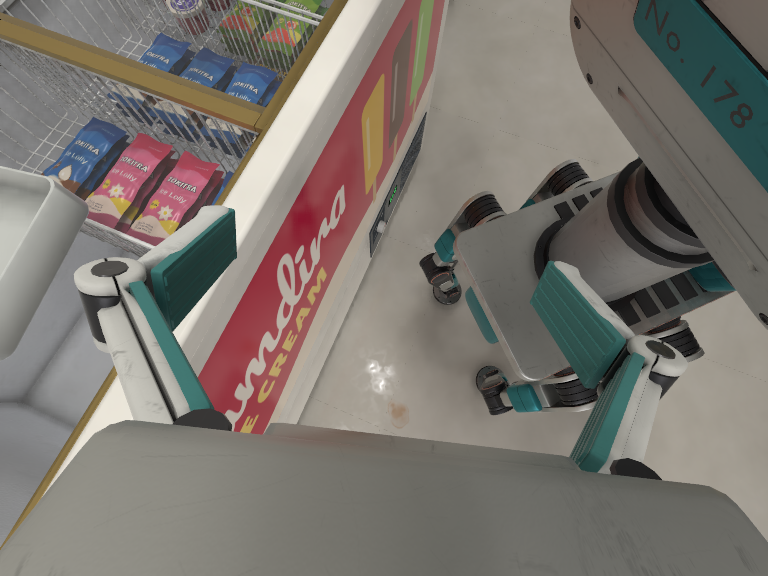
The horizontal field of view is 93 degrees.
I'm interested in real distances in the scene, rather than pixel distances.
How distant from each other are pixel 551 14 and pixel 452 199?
3.524 ft

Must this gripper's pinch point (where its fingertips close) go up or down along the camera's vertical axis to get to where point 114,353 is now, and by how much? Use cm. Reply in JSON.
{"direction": "down", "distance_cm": 3.1}

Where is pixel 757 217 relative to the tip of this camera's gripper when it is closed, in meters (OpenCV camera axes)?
(0.261, -0.036, 0.086)

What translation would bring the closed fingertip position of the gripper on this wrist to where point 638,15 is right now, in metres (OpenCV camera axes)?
(0.181, -0.183, 0.091)

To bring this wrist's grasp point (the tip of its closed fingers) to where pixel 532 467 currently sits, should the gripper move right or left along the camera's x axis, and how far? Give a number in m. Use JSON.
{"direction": "right", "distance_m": 0.018}

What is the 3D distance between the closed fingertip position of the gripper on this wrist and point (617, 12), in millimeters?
296

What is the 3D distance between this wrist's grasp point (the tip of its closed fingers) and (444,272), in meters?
0.80

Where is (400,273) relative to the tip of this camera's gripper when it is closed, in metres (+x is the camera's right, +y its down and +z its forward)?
(0.053, -0.036, 1.089)

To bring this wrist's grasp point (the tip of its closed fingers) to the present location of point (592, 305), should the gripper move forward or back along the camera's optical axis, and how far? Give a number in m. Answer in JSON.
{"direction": "back", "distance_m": 0.032}

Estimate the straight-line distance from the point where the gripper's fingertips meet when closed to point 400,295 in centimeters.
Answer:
106.7

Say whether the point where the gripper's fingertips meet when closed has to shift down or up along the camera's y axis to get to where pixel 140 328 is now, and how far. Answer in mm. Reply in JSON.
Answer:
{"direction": "down", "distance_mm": 24}

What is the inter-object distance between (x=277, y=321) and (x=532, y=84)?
1.53m

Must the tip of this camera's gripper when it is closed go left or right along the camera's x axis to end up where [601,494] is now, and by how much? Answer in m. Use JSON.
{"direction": "right", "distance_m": 0.027}

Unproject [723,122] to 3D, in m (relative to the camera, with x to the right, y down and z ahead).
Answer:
(0.224, -0.109, 0.239)

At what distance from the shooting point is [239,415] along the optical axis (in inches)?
22.27

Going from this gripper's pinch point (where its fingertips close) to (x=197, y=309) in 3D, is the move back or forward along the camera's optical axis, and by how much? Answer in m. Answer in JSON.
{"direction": "forward", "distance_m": 0.173}

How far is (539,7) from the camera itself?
1.65 m

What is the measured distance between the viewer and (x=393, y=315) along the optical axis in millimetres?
1216

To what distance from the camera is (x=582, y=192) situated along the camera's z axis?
0.73 m

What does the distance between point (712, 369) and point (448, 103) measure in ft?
4.38
